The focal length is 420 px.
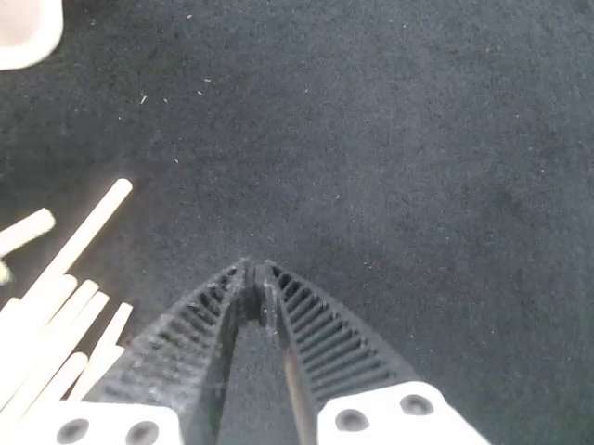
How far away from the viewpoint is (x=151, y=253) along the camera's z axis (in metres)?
0.15

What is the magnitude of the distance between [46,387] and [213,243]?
0.07 m

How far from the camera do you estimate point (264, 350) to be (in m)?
0.15

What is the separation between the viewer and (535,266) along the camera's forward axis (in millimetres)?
156

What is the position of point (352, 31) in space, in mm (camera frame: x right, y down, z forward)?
(25, -75, 172)

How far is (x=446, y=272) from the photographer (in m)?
0.15

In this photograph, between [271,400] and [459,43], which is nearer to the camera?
[271,400]

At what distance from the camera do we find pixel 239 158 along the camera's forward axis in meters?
0.16

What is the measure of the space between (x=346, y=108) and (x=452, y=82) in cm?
4.4

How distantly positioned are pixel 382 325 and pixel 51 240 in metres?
0.12

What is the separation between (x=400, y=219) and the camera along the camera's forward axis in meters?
0.16

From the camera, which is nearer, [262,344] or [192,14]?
[262,344]

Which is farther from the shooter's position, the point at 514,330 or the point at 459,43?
the point at 459,43

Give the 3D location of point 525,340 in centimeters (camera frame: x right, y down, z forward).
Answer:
(8.3, 4.4, 15.1)

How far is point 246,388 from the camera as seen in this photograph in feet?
0.47

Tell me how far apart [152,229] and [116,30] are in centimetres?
8.3

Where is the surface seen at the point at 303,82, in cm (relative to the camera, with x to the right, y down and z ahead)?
(0.5, -5.3, 16.7)

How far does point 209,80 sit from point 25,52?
7.2 cm

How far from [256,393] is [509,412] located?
0.09 metres

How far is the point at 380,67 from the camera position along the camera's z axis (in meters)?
0.17

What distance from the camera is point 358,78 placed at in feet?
0.55
